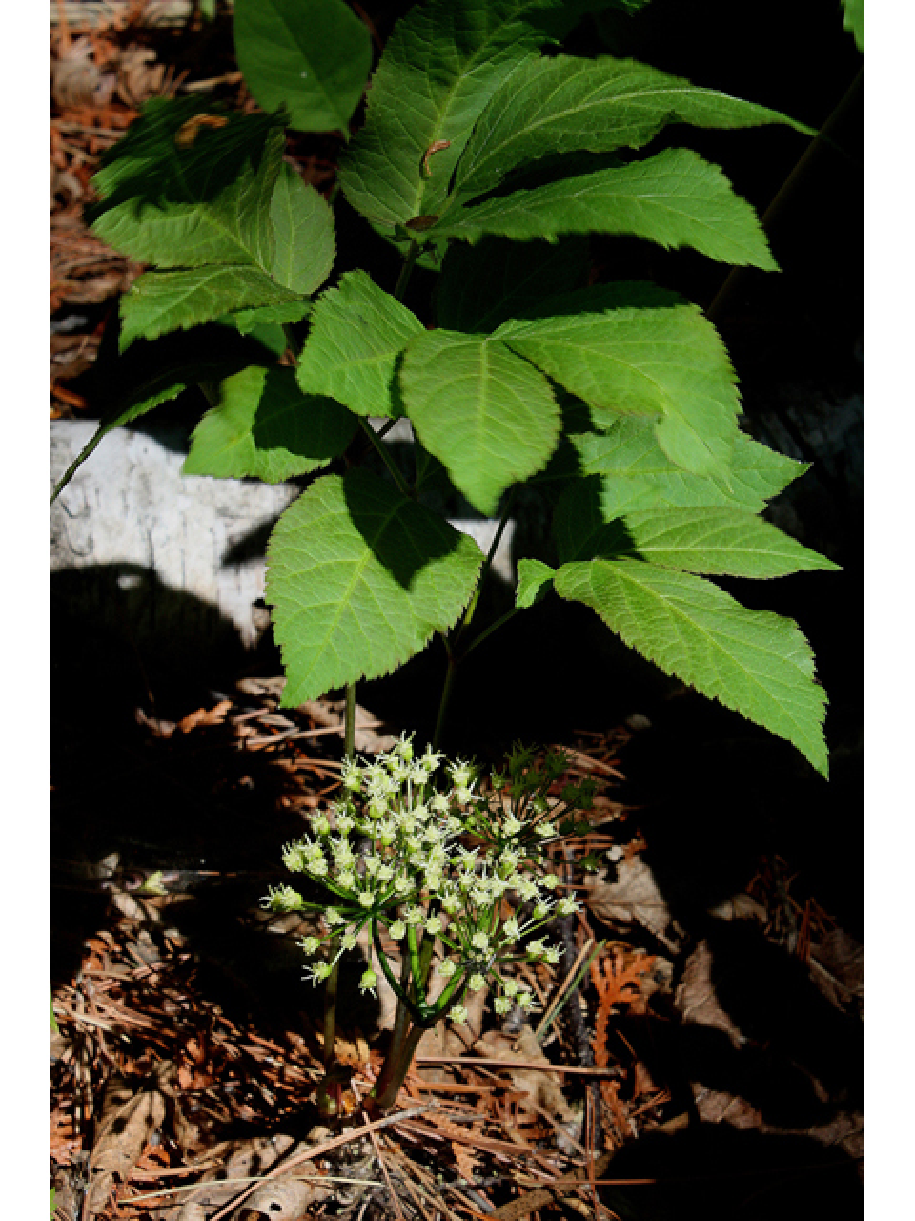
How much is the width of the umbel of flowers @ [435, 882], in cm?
9.4 cm wide.
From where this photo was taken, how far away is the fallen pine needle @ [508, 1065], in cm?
Around 46.6 cm.
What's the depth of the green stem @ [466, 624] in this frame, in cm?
That's 37.6 cm.
